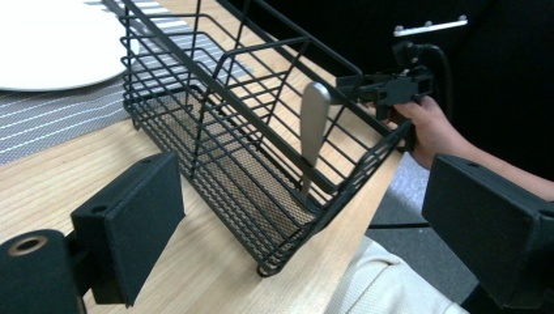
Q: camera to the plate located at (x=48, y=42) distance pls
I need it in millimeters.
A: 320 millimeters
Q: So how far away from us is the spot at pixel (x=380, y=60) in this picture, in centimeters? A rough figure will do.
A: 117 centimeters
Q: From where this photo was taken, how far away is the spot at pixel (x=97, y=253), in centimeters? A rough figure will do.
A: 6 centimeters
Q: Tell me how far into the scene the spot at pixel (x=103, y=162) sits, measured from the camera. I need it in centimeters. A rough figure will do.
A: 25 centimeters
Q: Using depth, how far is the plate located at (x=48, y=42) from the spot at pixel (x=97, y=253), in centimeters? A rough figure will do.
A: 37 centimeters
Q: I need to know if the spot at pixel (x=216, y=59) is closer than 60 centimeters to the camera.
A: Yes
